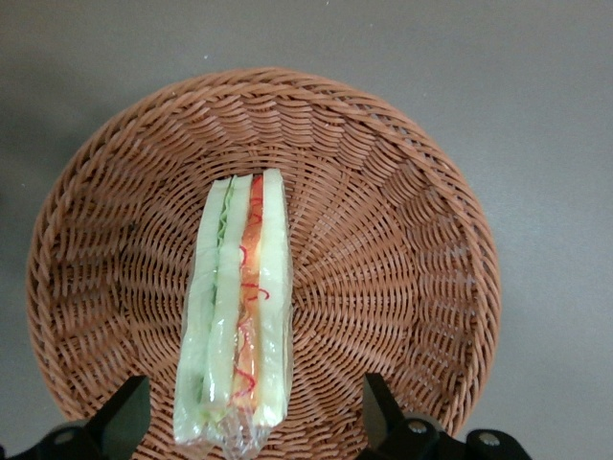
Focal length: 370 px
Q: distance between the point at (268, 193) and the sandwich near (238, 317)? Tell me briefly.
3.1 inches or so.
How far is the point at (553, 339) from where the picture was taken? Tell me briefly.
The point at (553, 339) sits about 11.3 inches away.
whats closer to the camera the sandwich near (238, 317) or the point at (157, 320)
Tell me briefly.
The sandwich near (238, 317), by the look of it.
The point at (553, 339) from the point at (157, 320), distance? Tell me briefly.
About 11.9 inches apart.
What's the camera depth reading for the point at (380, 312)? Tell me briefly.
Somewhere near 10.4 inches.
